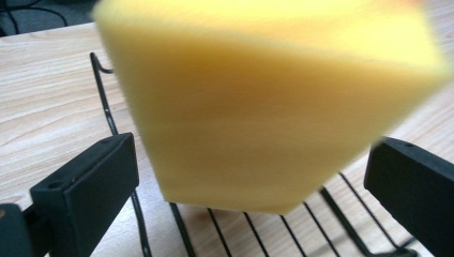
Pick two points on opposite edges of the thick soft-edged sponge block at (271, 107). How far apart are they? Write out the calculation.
True span: about 6.7 cm
Endpoints: (129, 107), (414, 107)
Span in pixels = 414 - 129 = 285 px
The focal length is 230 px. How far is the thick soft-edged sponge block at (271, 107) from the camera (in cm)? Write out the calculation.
Depth = focal length * true span / span in pixels = 230 * 6.7 / 285 = 5.4 cm
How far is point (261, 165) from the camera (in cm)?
8.0
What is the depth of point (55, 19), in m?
1.222
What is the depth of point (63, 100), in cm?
19.8
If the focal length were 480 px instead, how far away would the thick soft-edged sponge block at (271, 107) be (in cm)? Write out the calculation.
Depth = focal length * true span / span in pixels = 480 * 6.7 / 285 = 11.3 cm
